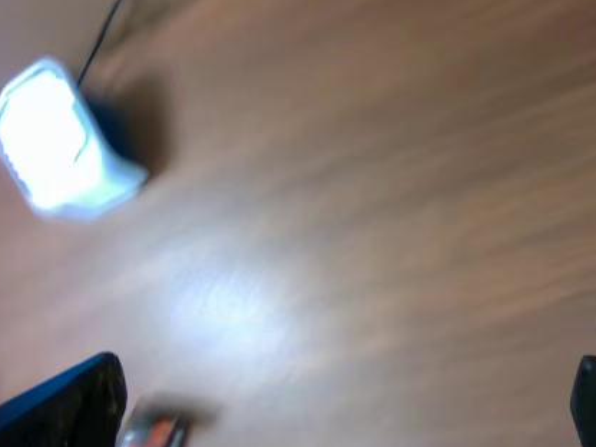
the scanner - width (cm) = 11.2
measured depth of the scanner (cm) = 42.7
